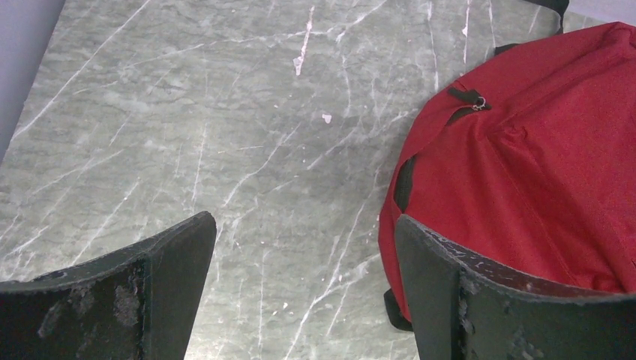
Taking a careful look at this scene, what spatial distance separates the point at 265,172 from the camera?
0.371 m

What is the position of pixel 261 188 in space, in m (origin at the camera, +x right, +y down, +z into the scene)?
(-0.063, 0.007, 0.367)

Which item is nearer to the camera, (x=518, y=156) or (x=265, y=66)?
(x=518, y=156)

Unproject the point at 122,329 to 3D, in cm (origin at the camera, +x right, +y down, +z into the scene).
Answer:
(-4.8, 3.6, 7.9)

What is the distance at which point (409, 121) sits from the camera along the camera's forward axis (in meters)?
0.417

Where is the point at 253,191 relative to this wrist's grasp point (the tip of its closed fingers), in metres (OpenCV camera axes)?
(-0.065, -0.007, 0.215)

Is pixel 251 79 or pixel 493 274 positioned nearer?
pixel 493 274

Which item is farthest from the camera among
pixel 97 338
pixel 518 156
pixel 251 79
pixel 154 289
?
pixel 251 79

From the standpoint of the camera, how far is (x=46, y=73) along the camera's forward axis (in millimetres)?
352

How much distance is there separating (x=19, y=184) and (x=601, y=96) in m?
0.607

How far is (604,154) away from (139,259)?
1.388 feet

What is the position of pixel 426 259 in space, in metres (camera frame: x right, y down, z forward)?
(0.036, 0.025, 0.106)

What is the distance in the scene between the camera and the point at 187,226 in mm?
119

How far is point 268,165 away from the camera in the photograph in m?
0.373

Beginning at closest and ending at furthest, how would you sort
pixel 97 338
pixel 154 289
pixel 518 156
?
pixel 97 338 < pixel 154 289 < pixel 518 156

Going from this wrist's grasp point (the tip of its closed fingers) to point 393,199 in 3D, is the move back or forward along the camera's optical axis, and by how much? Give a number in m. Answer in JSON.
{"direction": "forward", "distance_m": 0.180}

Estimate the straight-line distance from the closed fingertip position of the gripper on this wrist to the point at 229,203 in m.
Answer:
0.227

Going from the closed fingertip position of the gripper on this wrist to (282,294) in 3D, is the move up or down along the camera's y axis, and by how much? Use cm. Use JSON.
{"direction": "down", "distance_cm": 10.4}

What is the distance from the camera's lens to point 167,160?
0.355 meters

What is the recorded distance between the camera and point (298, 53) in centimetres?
40.8

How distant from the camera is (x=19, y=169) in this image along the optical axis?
0.328 meters

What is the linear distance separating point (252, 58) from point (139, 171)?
186 mm

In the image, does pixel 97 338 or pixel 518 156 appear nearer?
pixel 97 338

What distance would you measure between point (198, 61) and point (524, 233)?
0.426 metres

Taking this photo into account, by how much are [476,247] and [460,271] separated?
12.59 inches

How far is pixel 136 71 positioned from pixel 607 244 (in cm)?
53.2

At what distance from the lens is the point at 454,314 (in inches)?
3.33
